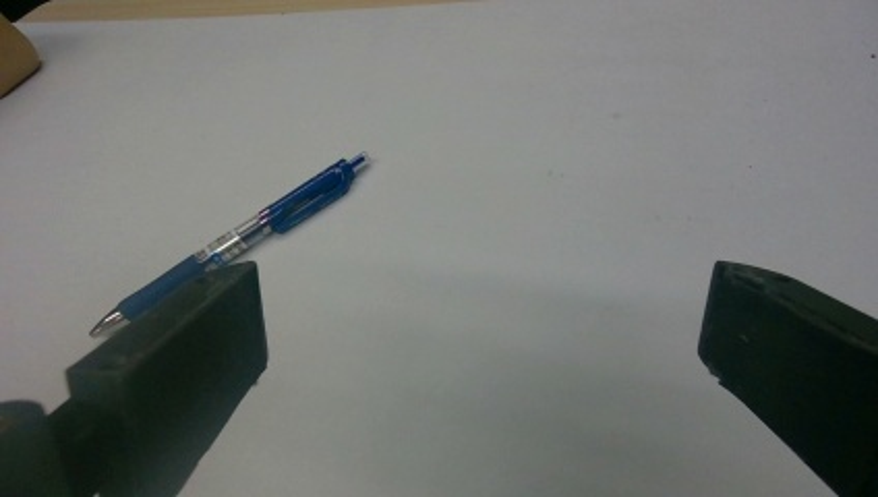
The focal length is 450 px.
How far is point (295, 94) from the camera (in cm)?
29.1
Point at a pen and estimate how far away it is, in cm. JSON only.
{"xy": [324, 189], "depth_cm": 22.4}
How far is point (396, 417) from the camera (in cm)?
15.9
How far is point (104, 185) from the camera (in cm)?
27.1
